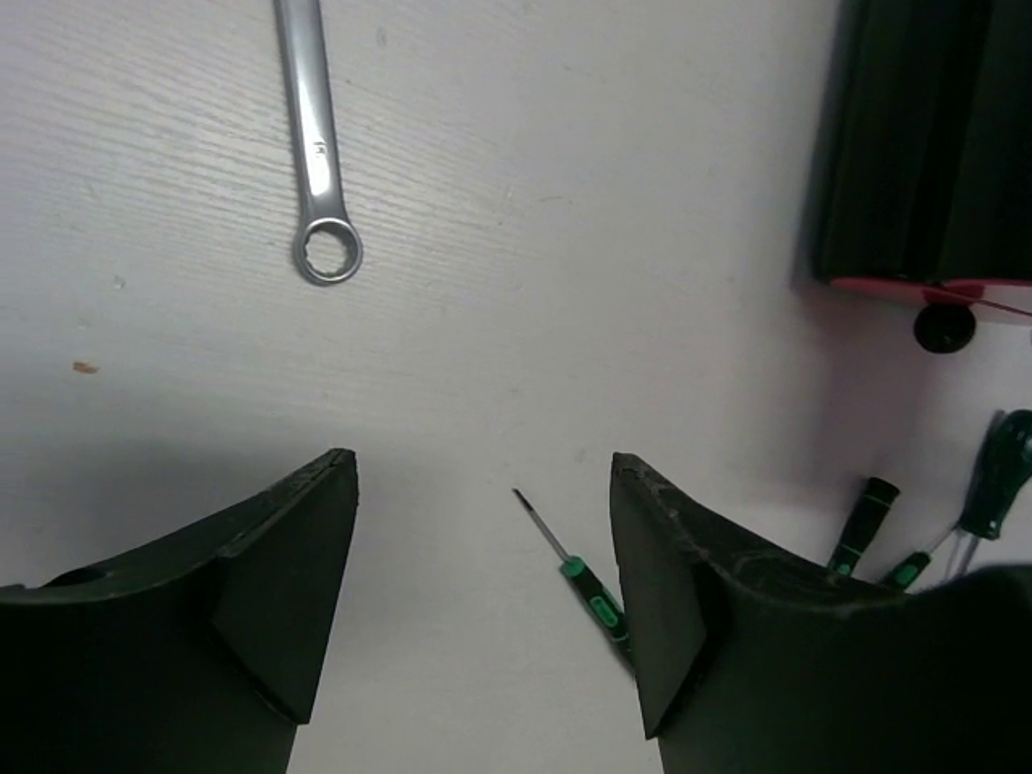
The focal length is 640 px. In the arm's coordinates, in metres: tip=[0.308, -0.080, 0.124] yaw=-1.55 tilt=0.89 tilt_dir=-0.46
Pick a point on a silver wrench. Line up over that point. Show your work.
Silver wrench: pixel (315, 145)
Where the gripper would land: (351, 406)
Offset right in the image ≈ -0.012 m
Offset up in the image ≈ 0.093 m
Image right, in the arm's axes = (cos(yaw), sin(yaw)) = (cos(-1.55), sin(-1.55)) = (0.021, -1.000)
Image up, in the arm's axes = (-sin(yaw), cos(yaw)) = (1.000, 0.021)
Move = offset right × image right + offset up × image up = -0.012 × (0.021, -1.000) + 0.093 × (1.000, 0.021) = (0.093, 0.014) m
Goal = tip + move = (0.308, -0.080) + (0.093, 0.014) = (0.401, -0.066) m
Distance to move = √(0.093² + 0.014²) = 0.094 m
Lined up before the move (within 0.02 m)? 0.094 ≥ 0.02, so no
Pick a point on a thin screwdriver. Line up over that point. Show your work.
Thin screwdriver: pixel (586, 587)
Where the gripper would land: (351, 406)
Offset right in the image ≈ 0.108 m
Offset up in the image ≈ -0.093 m
Image right, in the arm's axes = (cos(yaw), sin(yaw)) = (cos(-1.55), sin(-1.55)) = (0.021, -1.000)
Image up, in the arm's axes = (-sin(yaw), cos(yaw)) = (1.000, 0.021)
Move = offset right × image right + offset up × image up = 0.108 × (0.021, -1.000) + (-0.093) × (1.000, 0.021) = (-0.091, -0.110) m
Goal = tip + move = (0.308, -0.080) + (-0.091, -0.110) = (0.217, -0.190) m
Distance to move = √((-0.091)² + (-0.110)²) = 0.143 m
Lined up before the move (within 0.02 m)? 0.143 ≥ 0.02, so no
